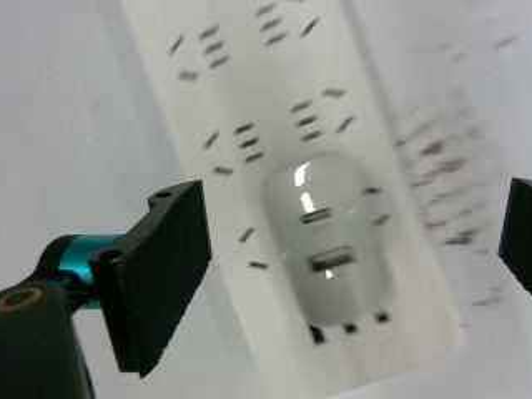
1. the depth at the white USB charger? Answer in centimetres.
Approximately 14.8 cm
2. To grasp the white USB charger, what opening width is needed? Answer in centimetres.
Approximately 4.0 cm
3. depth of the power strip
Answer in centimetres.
Approximately 14.8 cm
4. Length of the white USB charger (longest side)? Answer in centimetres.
Approximately 6.7 cm
